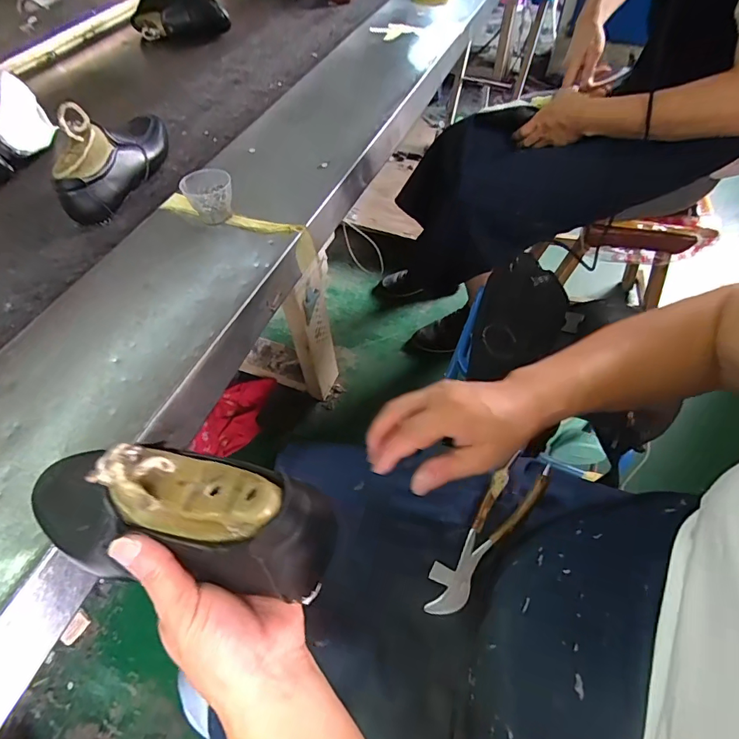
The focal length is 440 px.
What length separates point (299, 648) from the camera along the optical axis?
28.3cm

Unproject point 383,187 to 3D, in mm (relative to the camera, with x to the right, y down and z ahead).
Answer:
(53, -681, 1643)

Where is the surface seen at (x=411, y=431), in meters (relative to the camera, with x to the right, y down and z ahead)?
(0.033, 0.048, 0.346)

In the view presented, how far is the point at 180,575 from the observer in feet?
0.869

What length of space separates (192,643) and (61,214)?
0.721 metres

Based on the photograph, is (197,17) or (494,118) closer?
(494,118)

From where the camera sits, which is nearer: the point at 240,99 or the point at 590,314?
the point at 590,314

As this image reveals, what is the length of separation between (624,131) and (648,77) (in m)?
0.251

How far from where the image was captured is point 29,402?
0.451 meters

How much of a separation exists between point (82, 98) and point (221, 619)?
1.234 meters

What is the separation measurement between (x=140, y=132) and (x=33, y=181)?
212 mm

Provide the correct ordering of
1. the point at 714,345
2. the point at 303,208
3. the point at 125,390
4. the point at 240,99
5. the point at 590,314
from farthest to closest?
1. the point at 240,99
2. the point at 303,208
3. the point at 590,314
4. the point at 125,390
5. the point at 714,345

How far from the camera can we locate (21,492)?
15.64 inches

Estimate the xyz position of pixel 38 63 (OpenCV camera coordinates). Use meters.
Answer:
(-0.813, -0.750, 1.080)

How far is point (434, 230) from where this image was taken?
1.137 metres

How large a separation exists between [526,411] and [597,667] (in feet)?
0.566

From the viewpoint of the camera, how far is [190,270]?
554 millimetres

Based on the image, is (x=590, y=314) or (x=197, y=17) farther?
(x=197, y=17)

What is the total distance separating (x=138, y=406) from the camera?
445 mm

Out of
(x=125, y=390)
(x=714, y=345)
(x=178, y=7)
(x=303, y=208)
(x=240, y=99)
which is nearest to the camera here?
(x=714, y=345)

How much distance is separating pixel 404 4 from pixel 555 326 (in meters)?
0.947

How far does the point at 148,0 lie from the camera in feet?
3.637

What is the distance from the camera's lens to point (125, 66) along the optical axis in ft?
3.512
